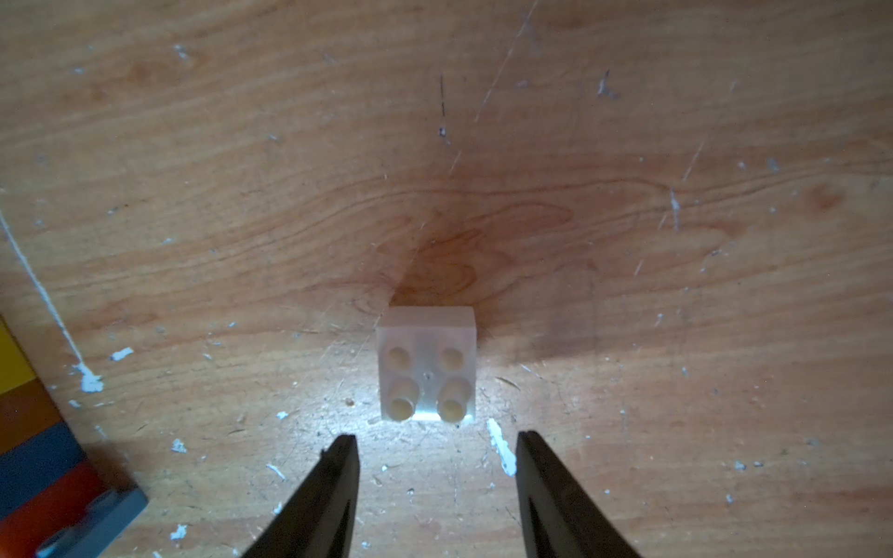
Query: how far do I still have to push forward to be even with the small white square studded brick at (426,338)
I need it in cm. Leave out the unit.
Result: 1.7
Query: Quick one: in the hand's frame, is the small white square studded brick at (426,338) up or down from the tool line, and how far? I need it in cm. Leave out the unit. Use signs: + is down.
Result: -2.6
